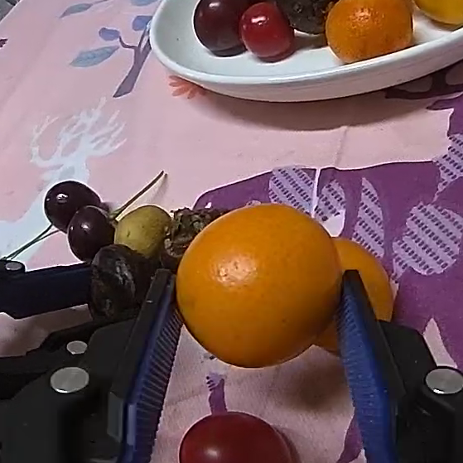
- Reading the picture as a north-up map, is the orange at pixel (258, 277) further north than the red fruit at pixel (267, 34)?
A) yes
B) no
- B) no
- Dragging both straight at the camera, does the orange at pixel (258, 277) reach it after the red fruit at pixel (267, 34)?
A) yes
B) no
- B) no
- In a depth map where nearer surfaces are rendered brighter, which of the red fruit at pixel (267, 34) or the orange at pixel (258, 277) would appear brighter?
A) the red fruit
B) the orange
- B) the orange
